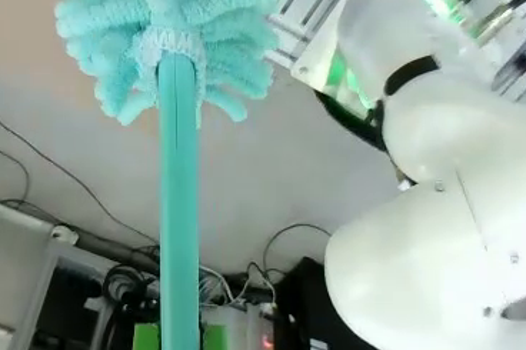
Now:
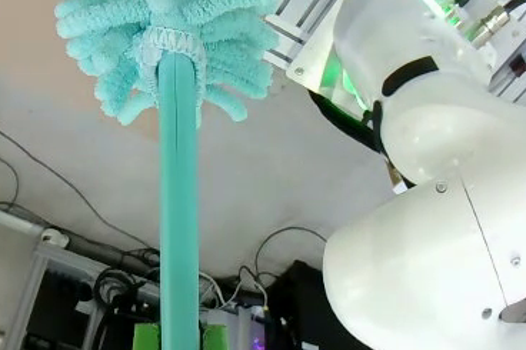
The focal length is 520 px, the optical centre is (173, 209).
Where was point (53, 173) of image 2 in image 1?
[62, 171]
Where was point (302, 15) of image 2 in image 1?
[306, 13]
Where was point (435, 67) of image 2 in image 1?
[436, 66]
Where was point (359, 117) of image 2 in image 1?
[363, 116]
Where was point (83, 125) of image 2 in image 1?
[92, 123]
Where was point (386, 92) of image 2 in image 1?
[388, 91]
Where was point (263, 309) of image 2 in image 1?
[272, 305]
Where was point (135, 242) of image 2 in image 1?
[144, 239]
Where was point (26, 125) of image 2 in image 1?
[35, 123]
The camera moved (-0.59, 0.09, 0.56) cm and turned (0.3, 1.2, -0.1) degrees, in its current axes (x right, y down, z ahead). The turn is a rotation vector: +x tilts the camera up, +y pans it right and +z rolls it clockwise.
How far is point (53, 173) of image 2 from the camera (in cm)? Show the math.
Match in image 1: (62, 171)
Lens distortion: small
Without the rotation = (62, 171) rotated by (-0.3, -1.2, 0.1) degrees = (51, 173)
Disparity in x = 51 − 53 = -2 px, too small to triangulate
Depth by eye ≈ 181.5 cm
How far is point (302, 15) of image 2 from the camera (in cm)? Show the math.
Match in image 1: (306, 13)
Lens distortion: too large to triangulate
Depth by eye ≈ 58.7 cm
